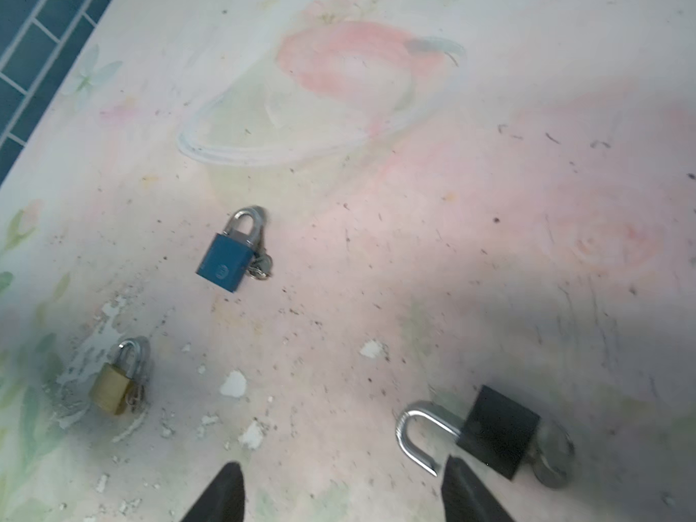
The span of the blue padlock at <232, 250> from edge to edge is 0.037 m.
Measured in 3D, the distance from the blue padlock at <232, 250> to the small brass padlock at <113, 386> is 0.137 m.
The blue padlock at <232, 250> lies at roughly 0.260 m from the camera.
